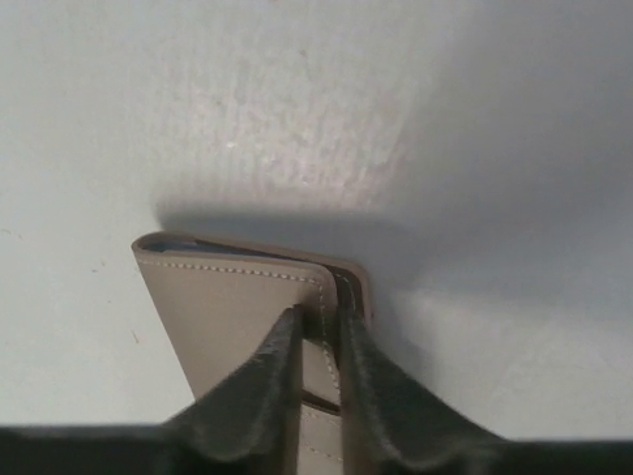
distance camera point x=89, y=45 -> ~6.3 inches.
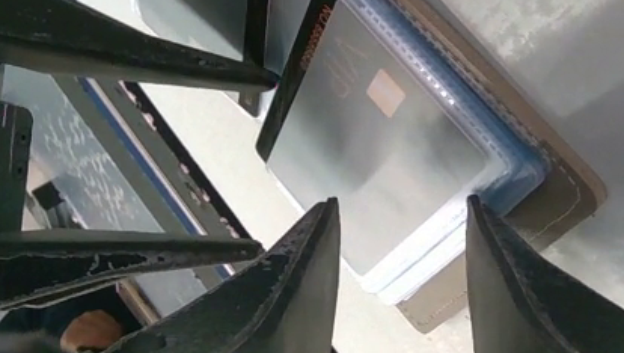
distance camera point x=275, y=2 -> ~6.2 inches.
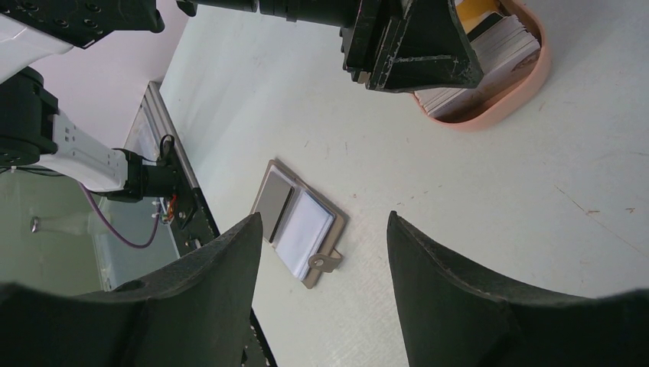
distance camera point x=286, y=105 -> ~18.3 inches.
